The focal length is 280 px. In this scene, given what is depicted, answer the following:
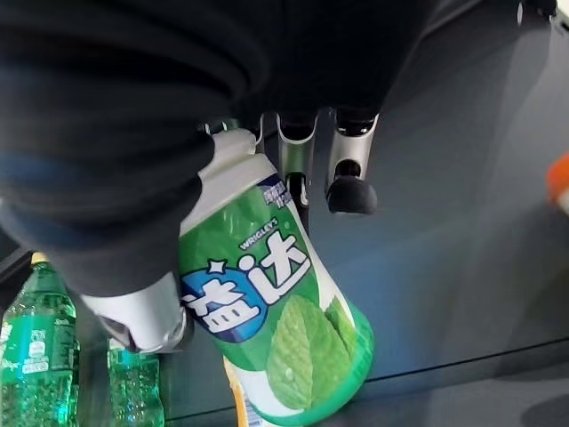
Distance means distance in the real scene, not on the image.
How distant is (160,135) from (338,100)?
53 millimetres

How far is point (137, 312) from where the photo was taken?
3.13 inches

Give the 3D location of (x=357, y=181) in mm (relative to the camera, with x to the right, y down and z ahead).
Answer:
(41, -21, 132)

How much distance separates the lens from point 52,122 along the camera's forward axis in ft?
0.145

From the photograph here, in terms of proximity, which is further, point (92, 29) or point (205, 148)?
point (205, 148)

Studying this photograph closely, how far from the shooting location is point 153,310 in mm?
82

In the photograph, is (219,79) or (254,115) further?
(254,115)

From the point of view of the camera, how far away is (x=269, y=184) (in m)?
0.101

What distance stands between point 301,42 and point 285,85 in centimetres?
1.2

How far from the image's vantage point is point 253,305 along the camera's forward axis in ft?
0.321

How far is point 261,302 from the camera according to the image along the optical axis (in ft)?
0.323

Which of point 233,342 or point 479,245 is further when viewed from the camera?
point 479,245

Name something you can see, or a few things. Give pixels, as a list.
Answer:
- bottle (275, 310)

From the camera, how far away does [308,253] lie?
0.113m

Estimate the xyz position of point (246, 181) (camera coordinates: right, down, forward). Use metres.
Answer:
(-0.008, -0.016, 0.095)

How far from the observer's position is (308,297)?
0.107 m

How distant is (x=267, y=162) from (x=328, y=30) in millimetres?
50
